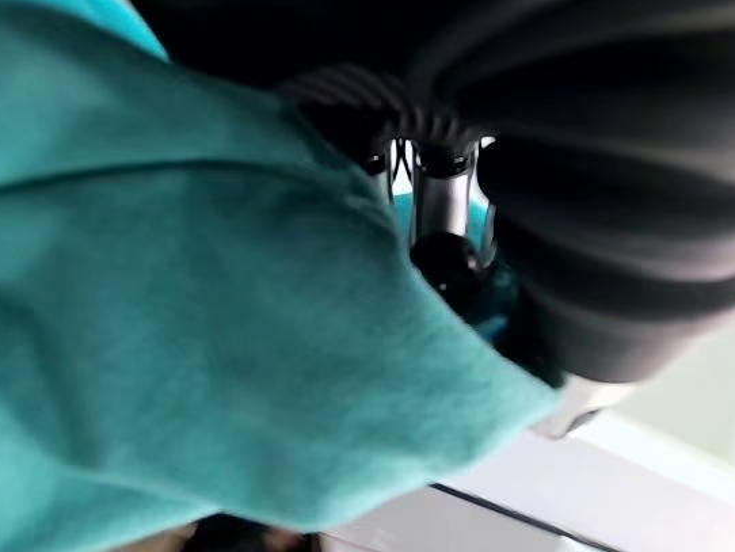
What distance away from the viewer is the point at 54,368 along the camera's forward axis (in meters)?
0.08

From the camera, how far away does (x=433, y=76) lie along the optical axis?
6.3 centimetres

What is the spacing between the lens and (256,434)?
8.1 centimetres

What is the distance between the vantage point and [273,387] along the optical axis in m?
0.08

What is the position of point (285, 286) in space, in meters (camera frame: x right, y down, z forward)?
(-0.015, 0.002, 0.078)

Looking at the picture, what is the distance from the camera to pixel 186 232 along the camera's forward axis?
0.261 feet

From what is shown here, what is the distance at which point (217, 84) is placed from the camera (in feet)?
0.25

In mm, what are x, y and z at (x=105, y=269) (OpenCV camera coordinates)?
(-48, -1, 78)

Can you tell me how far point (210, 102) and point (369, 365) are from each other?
0.06m

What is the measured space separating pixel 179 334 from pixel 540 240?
0.225 feet

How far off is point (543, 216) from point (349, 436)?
0.05 meters

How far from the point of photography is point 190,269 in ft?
0.26

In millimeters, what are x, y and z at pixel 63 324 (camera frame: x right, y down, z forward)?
(-56, 9, 80)

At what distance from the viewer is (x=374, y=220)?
0.262 feet

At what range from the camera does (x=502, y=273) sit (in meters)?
0.10

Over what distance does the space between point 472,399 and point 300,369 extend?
34 millimetres

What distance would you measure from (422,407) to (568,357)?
0.105 feet

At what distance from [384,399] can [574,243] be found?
0.04 m
